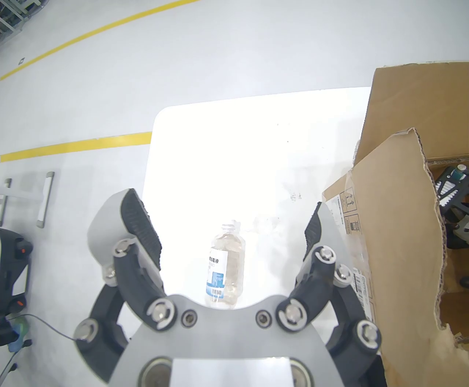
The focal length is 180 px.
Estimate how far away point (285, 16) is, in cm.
125.4
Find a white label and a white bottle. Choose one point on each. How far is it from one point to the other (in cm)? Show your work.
White label: pixel (218, 257), depth ≈ 35.4 cm
White bottle: pixel (225, 274), depth ≈ 34.4 cm
Difference across the image ≈ 3.4 cm
Depth difference = 35.4 − 34.4 = 1.0 cm
Total distance = √(difference across the image² + depth difference²) = √(3.4² + 1.0²) = 3.5 cm
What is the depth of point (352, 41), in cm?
110.4
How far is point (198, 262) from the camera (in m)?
0.422
